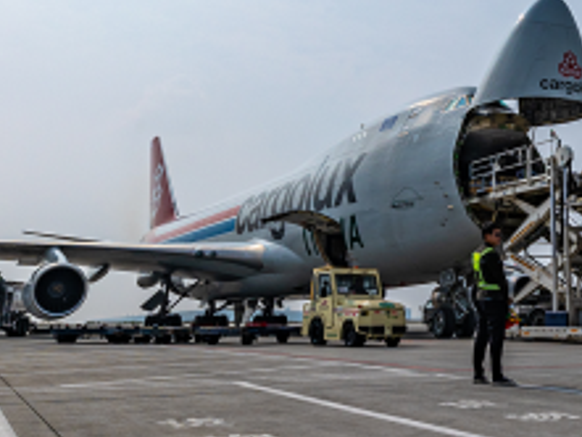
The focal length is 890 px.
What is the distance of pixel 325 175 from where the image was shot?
102ft

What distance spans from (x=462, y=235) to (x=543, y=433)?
19586mm

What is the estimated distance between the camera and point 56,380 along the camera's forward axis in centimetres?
1275

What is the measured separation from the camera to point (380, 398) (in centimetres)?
906

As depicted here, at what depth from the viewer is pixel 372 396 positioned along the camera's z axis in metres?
9.30

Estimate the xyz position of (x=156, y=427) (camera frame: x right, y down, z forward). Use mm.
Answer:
(-945, 1579, 7513)

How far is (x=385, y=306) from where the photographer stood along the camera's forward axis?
19933mm

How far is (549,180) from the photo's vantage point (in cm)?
2274

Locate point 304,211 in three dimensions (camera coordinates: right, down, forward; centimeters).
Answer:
(56, -23, 2983)

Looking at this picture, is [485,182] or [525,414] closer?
[525,414]

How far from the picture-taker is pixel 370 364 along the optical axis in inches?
551

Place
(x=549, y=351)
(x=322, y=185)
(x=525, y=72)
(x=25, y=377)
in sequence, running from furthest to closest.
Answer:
(x=322, y=185), (x=525, y=72), (x=549, y=351), (x=25, y=377)

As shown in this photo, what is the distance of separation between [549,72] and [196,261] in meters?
16.0

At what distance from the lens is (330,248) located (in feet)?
99.8

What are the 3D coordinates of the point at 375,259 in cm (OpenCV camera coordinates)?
(271, 128, 2816)

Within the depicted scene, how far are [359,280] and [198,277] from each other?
16.0m

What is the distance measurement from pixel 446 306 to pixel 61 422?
2184 centimetres

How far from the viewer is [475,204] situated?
84.0ft

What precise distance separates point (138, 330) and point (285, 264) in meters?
6.76

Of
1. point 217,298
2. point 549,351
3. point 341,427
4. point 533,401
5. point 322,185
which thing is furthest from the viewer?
point 217,298

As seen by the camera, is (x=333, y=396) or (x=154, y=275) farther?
(x=154, y=275)

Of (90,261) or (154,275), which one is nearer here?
(90,261)

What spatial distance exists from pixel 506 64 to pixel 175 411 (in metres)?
16.7
